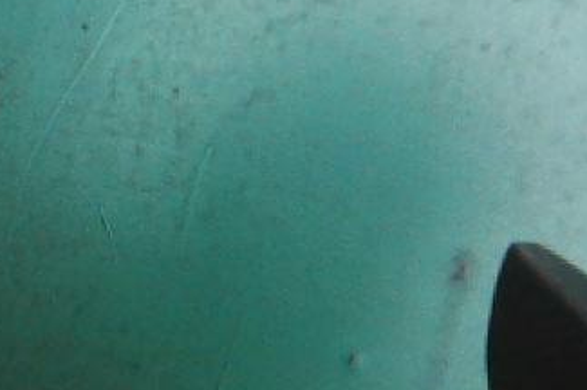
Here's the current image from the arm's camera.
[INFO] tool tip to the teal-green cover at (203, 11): 131 millimetres.
